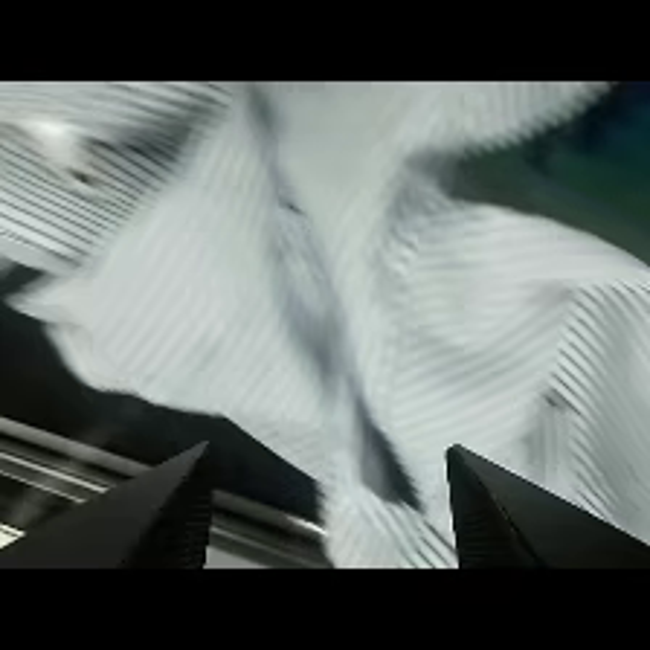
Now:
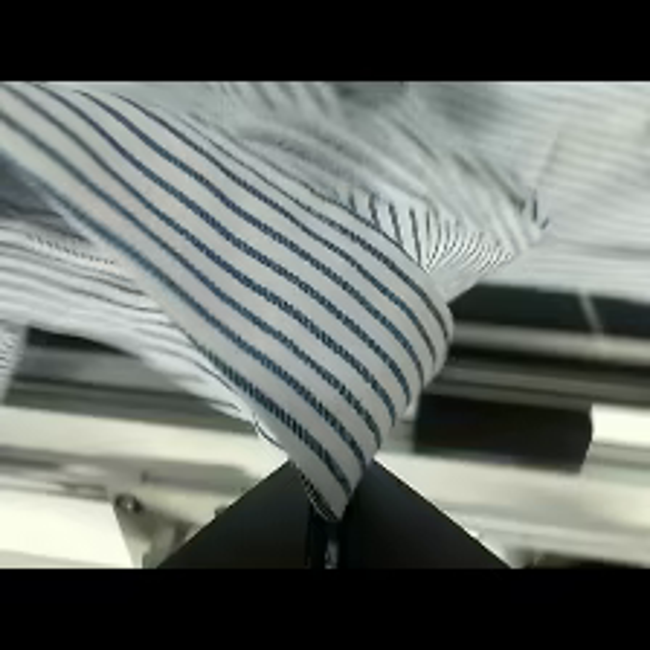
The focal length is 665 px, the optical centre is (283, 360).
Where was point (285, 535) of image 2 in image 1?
on the gripper
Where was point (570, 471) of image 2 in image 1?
out of view
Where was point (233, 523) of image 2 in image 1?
on the gripper
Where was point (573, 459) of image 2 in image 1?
out of view
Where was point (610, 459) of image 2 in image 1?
out of view
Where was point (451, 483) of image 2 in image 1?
out of view
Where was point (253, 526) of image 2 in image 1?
on the gripper
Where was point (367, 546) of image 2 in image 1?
on the gripper
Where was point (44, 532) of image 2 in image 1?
out of view
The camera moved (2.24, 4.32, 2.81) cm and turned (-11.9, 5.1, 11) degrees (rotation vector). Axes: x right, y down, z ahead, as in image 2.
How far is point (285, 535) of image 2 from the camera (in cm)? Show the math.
In image 1: it moves with the camera, so can't triangulate
Estimated depth ~ 11.4 cm
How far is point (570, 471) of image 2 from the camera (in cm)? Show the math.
In image 1: out of view, so can't triangulate
Estimated depth ~ 38.0 cm
